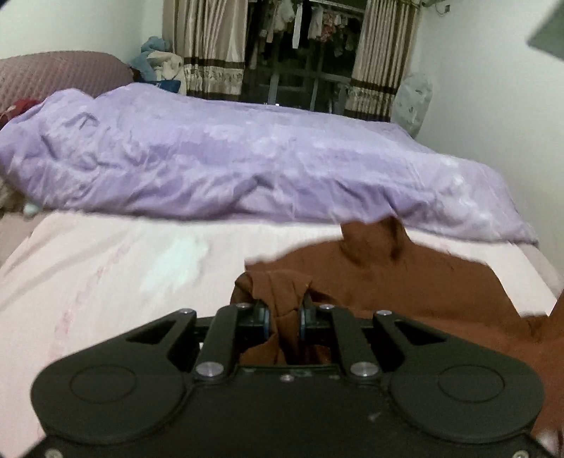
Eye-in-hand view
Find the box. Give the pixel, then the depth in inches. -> not in view
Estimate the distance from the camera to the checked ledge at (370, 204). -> no checked ledge in view
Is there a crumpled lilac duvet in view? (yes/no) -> yes
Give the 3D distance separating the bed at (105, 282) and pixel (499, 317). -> 25.8 inches
